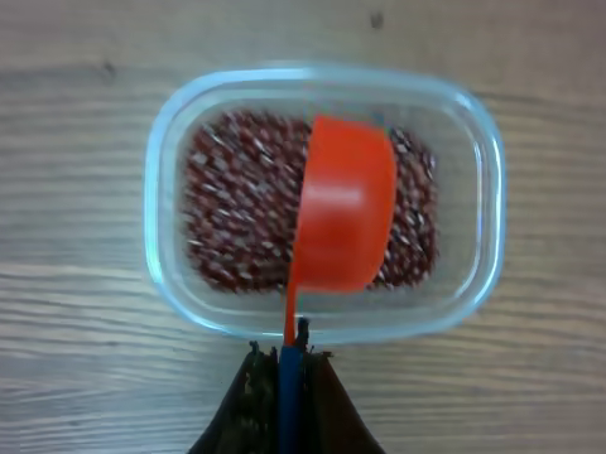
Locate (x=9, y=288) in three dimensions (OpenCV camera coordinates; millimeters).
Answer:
(-170, 36, 235)

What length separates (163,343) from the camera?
0.24 meters

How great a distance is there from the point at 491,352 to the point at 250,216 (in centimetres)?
18.3

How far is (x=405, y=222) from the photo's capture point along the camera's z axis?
8.87 inches

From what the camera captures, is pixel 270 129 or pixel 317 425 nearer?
pixel 317 425

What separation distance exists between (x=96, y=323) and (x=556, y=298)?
0.948 ft

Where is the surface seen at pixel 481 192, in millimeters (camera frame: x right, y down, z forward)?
(82, -16, 189)

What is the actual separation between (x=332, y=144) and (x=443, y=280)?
0.509 feet

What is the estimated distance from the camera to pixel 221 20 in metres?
0.24

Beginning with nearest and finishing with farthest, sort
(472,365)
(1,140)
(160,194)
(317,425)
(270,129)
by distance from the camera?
(317,425), (160,194), (270,129), (1,140), (472,365)

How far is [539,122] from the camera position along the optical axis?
0.26 m

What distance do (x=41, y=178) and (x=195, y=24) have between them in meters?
0.13

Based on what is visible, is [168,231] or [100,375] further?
[100,375]

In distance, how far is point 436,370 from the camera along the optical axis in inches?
10.28

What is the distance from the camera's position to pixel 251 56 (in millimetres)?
246

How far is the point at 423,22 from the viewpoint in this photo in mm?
255

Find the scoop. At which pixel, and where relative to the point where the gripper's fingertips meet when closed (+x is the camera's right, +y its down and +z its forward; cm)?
(341, 208), offset (1.4, -4.0, 4.0)

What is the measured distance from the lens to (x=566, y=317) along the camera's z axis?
0.27 metres

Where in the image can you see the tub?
(474, 151)
